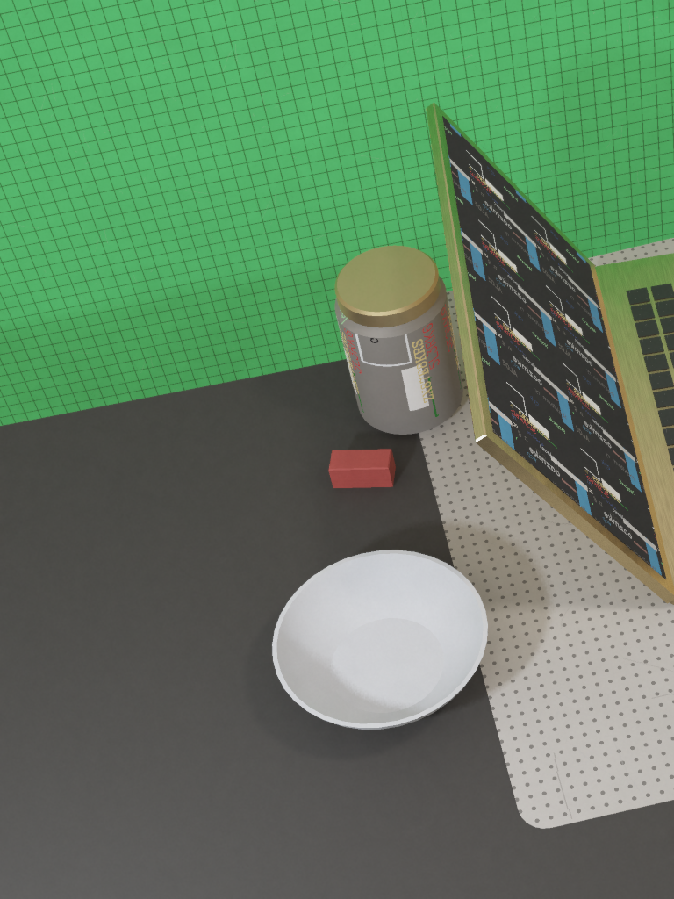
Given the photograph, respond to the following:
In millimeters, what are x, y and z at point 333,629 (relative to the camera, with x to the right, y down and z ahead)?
(-3, 122, 1075)

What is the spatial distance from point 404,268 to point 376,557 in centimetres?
21.2

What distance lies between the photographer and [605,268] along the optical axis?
1268 millimetres

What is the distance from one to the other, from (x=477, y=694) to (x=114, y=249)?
0.764 m

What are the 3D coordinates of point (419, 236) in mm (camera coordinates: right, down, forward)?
(85, -220, 1645)

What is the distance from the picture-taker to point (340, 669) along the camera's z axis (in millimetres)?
1058

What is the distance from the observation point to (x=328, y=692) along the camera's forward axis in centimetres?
104.3

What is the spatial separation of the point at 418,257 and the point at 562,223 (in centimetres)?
54.5

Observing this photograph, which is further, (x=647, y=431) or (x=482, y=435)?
(x=647, y=431)

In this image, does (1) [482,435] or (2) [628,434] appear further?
(2) [628,434]

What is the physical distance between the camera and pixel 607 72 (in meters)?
1.523

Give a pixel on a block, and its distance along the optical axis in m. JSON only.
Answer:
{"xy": [362, 468], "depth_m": 1.155}

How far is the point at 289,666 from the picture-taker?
40.91 inches

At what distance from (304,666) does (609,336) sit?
0.359 meters

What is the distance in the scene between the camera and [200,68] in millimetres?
1482

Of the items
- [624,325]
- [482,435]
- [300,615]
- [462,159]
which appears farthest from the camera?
[624,325]

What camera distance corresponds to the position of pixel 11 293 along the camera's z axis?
1.653 metres

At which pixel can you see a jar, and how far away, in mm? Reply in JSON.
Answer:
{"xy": [398, 340], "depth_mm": 1122}

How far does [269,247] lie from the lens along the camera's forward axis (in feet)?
5.375
